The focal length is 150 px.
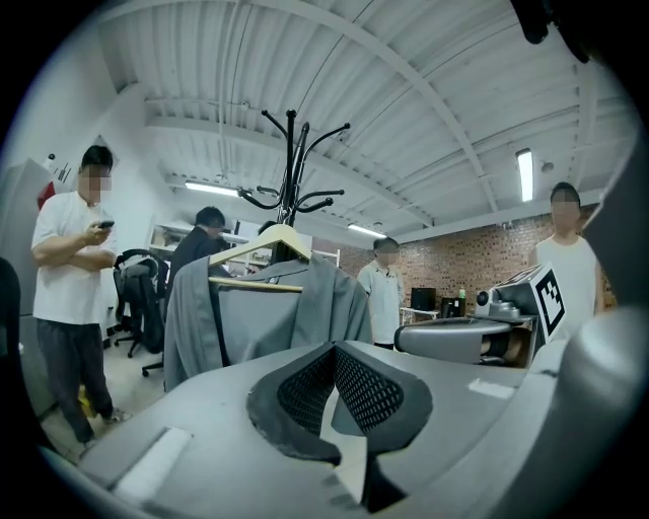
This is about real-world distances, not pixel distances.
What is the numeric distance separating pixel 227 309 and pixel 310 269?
193 millimetres

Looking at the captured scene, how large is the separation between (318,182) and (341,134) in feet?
3.251

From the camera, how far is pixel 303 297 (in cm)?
31.1

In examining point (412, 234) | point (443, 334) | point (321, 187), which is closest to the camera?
point (443, 334)

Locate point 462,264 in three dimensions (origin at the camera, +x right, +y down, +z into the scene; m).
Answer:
(2.444, 0.062, 2.203)

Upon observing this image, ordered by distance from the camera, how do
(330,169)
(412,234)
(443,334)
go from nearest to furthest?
(443,334), (330,169), (412,234)

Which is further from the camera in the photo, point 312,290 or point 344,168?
point 344,168

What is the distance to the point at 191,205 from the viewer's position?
8.645 ft

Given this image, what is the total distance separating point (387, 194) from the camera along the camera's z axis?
2.363 meters

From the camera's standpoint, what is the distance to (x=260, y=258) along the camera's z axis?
2.669 m

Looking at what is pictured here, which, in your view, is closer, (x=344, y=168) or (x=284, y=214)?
(x=284, y=214)

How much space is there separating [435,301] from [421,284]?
0.479 m

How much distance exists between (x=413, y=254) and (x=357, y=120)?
2889mm

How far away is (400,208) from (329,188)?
133.7 centimetres

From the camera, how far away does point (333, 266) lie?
0.361 m

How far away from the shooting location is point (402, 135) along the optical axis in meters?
1.336

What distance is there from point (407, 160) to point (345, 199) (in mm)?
1341

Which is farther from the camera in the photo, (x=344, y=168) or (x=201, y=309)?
(x=344, y=168)

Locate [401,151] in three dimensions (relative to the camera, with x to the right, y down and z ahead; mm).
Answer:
(934, -1374, 1565)

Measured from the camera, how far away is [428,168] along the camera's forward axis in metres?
1.700

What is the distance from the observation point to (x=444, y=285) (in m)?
2.413

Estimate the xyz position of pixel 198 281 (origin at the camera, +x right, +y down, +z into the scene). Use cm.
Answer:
(-25.2, 4.1, 24.6)

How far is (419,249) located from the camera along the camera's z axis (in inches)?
122.33
